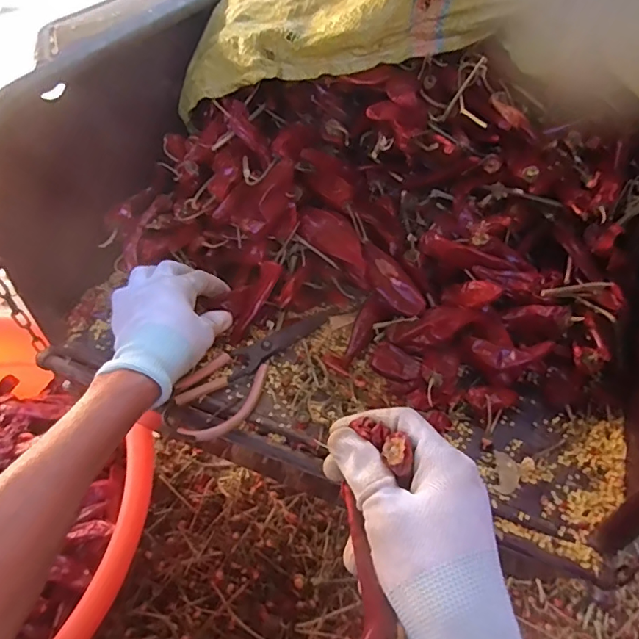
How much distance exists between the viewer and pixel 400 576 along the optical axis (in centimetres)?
22.9

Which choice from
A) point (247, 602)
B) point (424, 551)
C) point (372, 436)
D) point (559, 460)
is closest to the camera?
point (424, 551)

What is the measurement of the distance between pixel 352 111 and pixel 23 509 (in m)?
0.475

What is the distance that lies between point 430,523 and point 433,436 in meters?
0.048

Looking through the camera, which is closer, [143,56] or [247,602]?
[143,56]

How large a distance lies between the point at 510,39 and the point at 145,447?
62.2cm

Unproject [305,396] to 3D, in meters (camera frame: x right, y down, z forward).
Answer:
(-0.013, 0.069, 0.440)

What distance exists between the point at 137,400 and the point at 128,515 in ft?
0.983

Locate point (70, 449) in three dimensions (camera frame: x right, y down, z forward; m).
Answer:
(-0.165, 0.086, 0.327)

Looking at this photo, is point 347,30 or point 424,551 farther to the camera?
point 347,30

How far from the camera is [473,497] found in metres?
0.243

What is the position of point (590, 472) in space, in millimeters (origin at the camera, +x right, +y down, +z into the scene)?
(215, 122, 391)

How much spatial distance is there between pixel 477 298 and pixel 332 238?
0.155 meters

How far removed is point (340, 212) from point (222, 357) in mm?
189

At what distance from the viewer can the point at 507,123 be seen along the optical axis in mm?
474

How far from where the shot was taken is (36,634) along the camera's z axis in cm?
56.8

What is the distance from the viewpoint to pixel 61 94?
0.416 m

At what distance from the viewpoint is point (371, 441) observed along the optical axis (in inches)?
10.86

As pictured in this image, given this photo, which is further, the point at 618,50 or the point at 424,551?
the point at 618,50

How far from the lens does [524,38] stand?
0.476 m

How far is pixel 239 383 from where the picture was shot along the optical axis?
453mm

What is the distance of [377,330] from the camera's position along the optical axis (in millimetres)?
478

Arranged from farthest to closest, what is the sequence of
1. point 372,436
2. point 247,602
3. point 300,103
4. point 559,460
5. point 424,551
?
point 247,602 → point 300,103 → point 559,460 → point 372,436 → point 424,551
